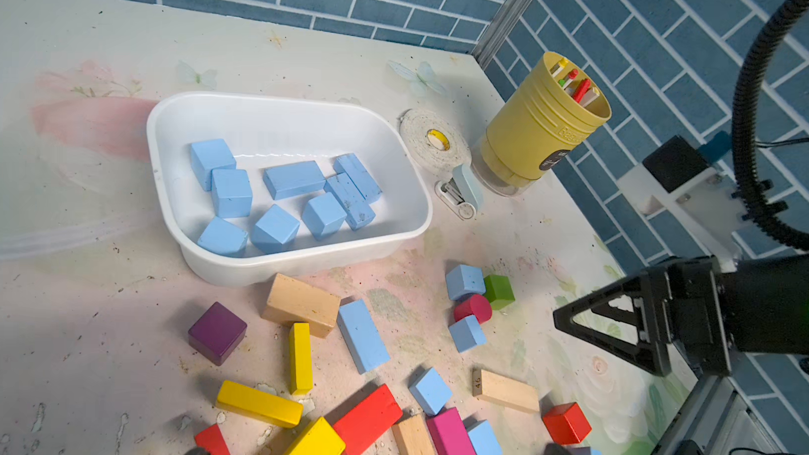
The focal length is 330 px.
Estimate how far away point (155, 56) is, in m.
0.370
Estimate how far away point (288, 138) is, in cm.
35.6
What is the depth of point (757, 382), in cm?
53.5
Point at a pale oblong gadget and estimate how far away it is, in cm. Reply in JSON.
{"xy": [463, 190], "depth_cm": 44.0}
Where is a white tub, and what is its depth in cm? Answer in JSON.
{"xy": [256, 262], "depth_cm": 24.8}
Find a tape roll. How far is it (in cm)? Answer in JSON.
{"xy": [434, 139], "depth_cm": 51.3}
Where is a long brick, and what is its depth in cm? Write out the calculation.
Pixel: (363, 335)
Edge pixels: (346, 303), (375, 367)
Span in the image = sqrt((375 - 346)^2 + (367 - 303)^2) = 70 px
True span: about 6.1 cm
Depth = focal length * true span / span in the image = 330 * 6.1 / 70 = 28.8 cm
